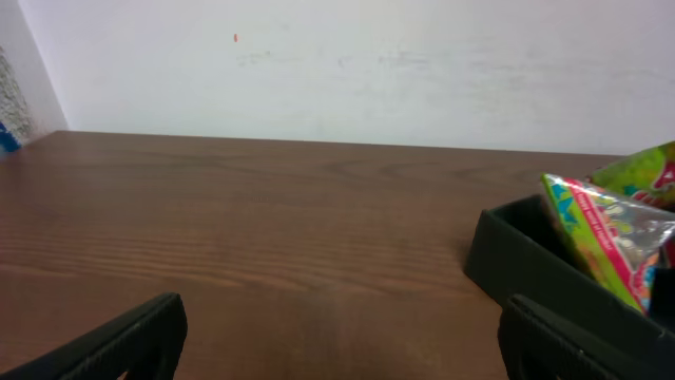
> In this picture, the packet at (617, 216) is left of the gripper or right?
[1] right
[2] left
1
> In this picture, how far from the camera is the packet at (617, 216)?
[1] 17 cm
[2] 24 cm
2
